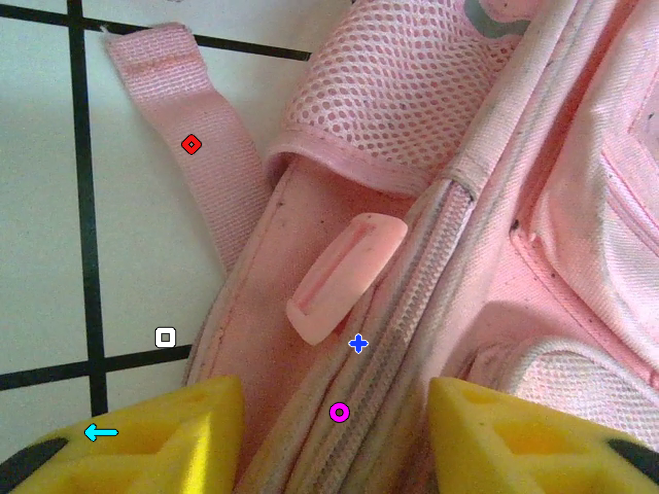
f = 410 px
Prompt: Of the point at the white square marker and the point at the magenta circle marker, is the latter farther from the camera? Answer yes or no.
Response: No

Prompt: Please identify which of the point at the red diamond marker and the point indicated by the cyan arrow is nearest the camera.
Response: The point indicated by the cyan arrow

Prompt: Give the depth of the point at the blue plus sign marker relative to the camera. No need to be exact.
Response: 0.08 m

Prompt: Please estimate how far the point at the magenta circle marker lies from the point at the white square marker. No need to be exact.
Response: 0.06 m

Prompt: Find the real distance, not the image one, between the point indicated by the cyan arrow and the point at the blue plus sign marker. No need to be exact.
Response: 0.05 m

